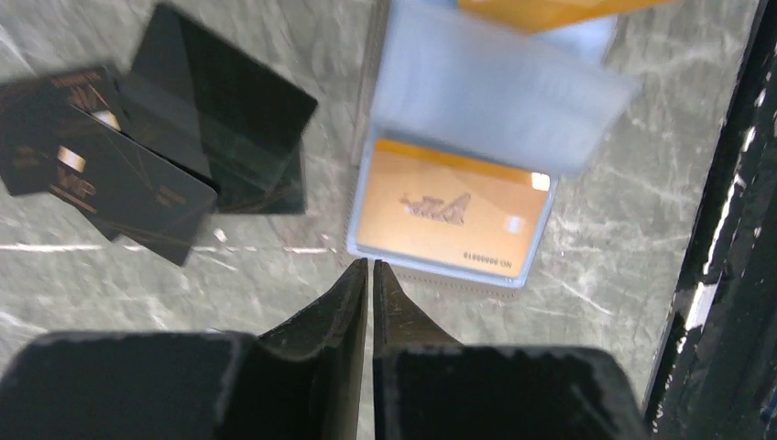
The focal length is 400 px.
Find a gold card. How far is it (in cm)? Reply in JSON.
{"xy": [452, 206], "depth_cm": 19.6}
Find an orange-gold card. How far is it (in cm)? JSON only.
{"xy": [535, 22], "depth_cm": 16.5}
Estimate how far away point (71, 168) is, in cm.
20.8
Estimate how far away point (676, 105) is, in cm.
18.2
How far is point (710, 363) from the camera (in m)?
0.232
